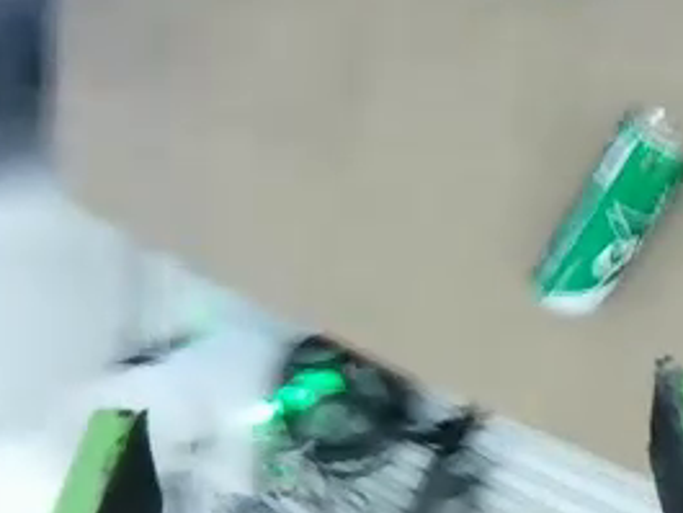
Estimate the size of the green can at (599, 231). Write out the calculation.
Physical size ≈ 14.0 cm
Edge pixels: (549, 307), (672, 123)
Size in pixels = √((672 − 549)² + (307 − 123)²) = 221 px
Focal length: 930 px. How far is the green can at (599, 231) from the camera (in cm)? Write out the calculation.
Distance = focal length × physical size / size in pixels = 930 × 14.0 / 221 = 58.9 cm
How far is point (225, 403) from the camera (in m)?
0.891
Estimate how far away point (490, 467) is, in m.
0.860
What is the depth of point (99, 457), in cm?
12.0
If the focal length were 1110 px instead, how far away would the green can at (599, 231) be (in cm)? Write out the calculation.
Distance = focal length × physical size / size in pixels = 1110 × 14.0 / 221 = 70.3 cm
